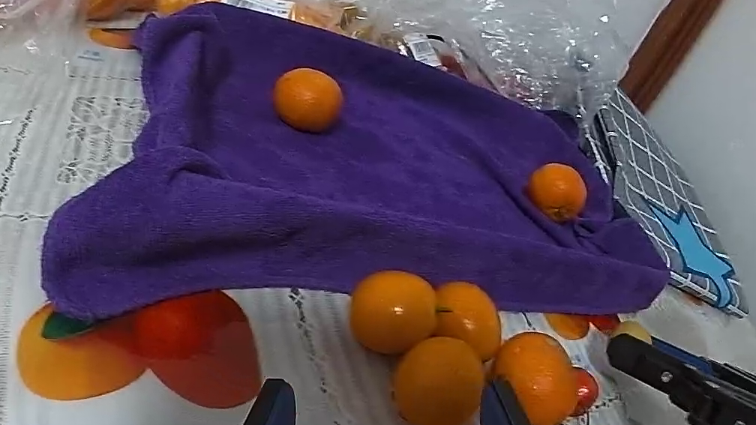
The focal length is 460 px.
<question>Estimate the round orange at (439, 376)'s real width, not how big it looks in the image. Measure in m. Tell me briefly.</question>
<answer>Width-wise, the round orange at (439, 376) comes in at 0.034m.</answer>
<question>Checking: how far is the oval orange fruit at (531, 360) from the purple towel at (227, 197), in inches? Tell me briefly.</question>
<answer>distance from the oval orange fruit at (531, 360) to the purple towel at (227, 197) is roughly 5.0in</answer>
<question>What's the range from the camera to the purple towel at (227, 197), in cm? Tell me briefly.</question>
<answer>From the lens, the purple towel at (227, 197) is about 14.5cm away.</answer>
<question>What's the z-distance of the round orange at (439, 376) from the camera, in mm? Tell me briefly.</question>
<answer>In camera coordinates, the round orange at (439, 376) has a depth of 151mm.</answer>
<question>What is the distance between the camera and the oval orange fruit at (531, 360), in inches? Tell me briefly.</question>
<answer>The range from the camera to the oval orange fruit at (531, 360) is 6.7in.</answer>
